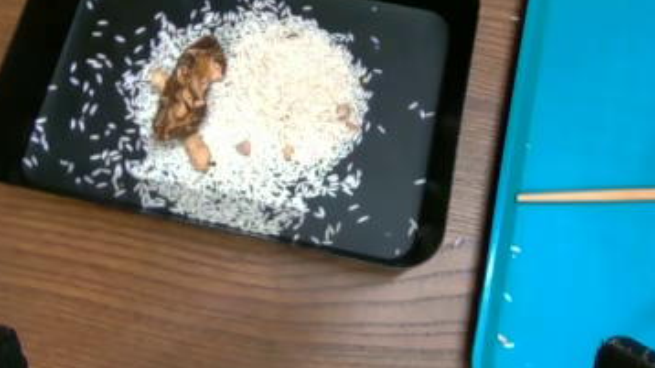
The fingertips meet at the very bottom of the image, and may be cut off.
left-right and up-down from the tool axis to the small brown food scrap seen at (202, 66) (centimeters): 6.7 to the left, 4.3 down
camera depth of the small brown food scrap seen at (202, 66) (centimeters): 36.7
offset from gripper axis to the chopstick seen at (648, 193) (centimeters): 20.2 to the right, 10.6 down
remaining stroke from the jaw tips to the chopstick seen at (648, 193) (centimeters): 23.6
